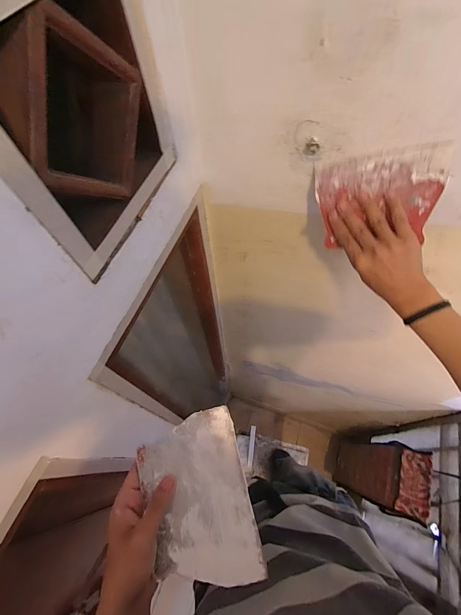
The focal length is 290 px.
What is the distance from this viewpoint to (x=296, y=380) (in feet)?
4.713

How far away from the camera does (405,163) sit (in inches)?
15.53

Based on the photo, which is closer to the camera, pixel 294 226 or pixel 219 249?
pixel 294 226

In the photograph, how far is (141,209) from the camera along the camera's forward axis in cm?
39.7

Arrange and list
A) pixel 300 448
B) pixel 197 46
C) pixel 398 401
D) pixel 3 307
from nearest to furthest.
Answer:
1. pixel 3 307
2. pixel 197 46
3. pixel 398 401
4. pixel 300 448

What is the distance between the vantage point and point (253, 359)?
1.419 metres

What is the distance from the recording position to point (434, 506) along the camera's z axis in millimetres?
1059

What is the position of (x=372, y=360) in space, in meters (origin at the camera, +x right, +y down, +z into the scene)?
(0.623, 0.233, 1.257)

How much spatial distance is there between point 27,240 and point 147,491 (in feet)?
1.008

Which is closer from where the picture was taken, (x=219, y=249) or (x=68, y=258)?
(x=68, y=258)

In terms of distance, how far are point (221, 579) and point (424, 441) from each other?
1.348 metres

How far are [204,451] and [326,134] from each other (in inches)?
18.14

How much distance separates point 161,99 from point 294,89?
0.176m

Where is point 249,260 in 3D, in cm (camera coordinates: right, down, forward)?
(4.8, -12.0, 73.6)

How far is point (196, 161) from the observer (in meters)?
0.497

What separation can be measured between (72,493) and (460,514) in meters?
1.205

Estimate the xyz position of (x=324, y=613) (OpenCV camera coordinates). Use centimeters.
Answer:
(8.2, 26.7, 24.9)

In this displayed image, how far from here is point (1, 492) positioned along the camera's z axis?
0.984ft

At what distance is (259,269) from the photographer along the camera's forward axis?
758mm

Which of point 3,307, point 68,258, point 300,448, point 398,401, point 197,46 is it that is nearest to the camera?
point 3,307

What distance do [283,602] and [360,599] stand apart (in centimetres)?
8.3

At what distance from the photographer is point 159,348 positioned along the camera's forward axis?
3.529 feet
